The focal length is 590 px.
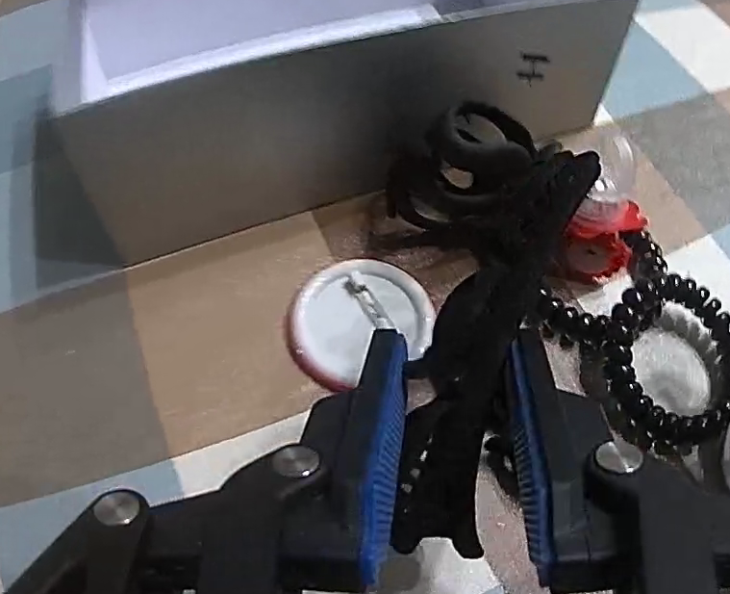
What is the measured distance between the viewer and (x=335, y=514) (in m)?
0.078

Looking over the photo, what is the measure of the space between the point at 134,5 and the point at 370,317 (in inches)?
5.88

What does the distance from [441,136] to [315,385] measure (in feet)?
0.246

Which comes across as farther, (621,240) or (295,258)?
(295,258)

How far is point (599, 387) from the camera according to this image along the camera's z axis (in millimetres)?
161

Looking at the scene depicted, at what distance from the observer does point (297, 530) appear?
7.6cm

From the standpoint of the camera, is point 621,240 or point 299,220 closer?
point 621,240

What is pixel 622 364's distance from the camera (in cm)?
15.3

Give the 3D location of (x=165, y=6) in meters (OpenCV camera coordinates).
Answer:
(-0.082, -0.109, 0.202)

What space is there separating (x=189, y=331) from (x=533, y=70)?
5.25 inches

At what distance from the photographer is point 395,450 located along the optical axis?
0.097 m

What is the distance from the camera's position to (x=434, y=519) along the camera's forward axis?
116mm

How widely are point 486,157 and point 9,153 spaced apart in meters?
0.186

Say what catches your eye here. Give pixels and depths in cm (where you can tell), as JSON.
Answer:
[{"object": "black bead bracelet", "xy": [676, 364]}, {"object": "white pin badge", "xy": [349, 316], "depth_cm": 17.1}, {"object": "black lace band", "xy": [503, 277]}, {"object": "red ornament", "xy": [604, 234], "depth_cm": 15.8}, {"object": "open grey box", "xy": [339, 46], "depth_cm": 14.0}]

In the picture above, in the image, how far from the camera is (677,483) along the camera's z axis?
0.232ft

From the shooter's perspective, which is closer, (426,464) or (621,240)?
(426,464)

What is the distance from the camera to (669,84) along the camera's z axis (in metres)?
0.230

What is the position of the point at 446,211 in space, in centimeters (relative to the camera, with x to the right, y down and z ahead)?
(2.3, -2.4, 16.6)
